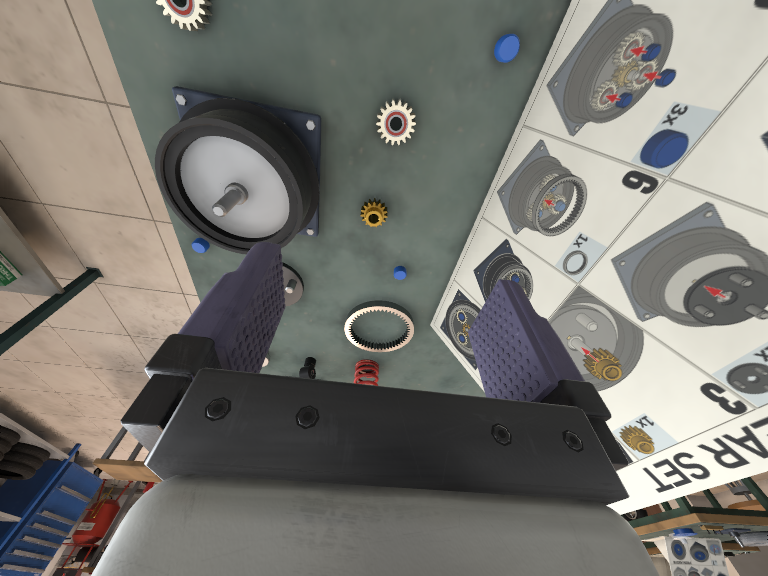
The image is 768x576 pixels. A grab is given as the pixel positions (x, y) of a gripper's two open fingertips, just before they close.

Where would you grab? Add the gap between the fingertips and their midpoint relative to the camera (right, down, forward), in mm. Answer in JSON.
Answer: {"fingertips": [[366, 126], [425, 116]], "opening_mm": 61, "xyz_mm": [12, -170, 283]}

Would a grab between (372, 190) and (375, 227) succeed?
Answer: Yes

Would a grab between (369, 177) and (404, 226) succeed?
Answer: No

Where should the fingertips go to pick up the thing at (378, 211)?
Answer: [[341, 211], [405, 212]]

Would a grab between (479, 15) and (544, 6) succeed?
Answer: No

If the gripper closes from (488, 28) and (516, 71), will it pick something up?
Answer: Yes

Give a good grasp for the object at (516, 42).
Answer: [[498, 78], [511, 17]]

